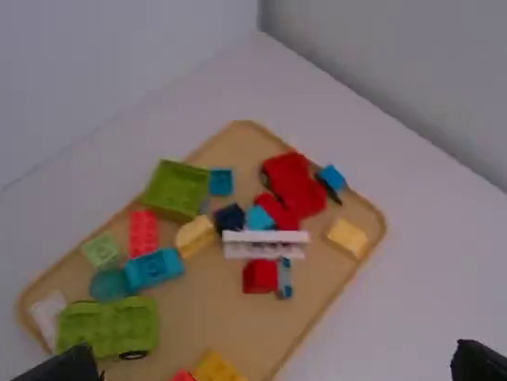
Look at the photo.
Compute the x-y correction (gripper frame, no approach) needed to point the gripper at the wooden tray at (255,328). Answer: 2.2 centimeters to the left / 20.5 centimeters down.
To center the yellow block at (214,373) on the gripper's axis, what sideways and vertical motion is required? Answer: 6.1 centimeters to the left / 21.6 centimeters down.
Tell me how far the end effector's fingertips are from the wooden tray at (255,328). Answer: 32.1 centimeters.
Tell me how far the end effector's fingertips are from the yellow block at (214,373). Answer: 29.6 centimeters.
